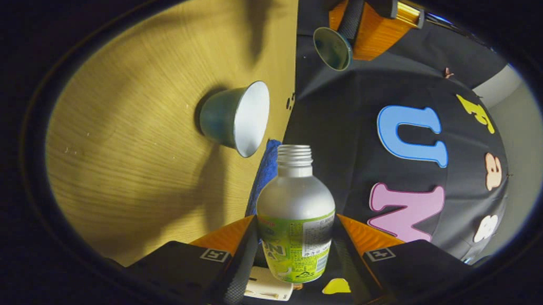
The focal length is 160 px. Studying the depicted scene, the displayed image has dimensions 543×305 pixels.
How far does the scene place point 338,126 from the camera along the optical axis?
51.7cm

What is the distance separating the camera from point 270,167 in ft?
1.15

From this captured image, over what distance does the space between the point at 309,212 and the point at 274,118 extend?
1.062 feet

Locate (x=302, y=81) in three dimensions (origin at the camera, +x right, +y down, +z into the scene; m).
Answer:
(0.121, -0.356, 0.622)

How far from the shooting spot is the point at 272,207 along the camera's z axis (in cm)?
10.6

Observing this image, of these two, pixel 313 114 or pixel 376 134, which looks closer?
pixel 376 134

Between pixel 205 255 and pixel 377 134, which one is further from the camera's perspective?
pixel 377 134

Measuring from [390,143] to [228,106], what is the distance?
515mm

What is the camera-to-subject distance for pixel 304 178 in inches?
4.57

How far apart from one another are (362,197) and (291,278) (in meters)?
0.38

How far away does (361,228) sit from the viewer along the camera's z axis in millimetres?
94

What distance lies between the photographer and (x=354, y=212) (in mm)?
379

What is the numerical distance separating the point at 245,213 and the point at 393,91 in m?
0.70

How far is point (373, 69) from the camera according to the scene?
17.86 inches

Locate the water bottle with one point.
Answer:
(295,219)

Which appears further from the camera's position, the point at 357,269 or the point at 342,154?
the point at 342,154

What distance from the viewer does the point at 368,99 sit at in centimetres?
51.5

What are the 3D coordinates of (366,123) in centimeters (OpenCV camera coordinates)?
(32.7, -12.6, 48.1)
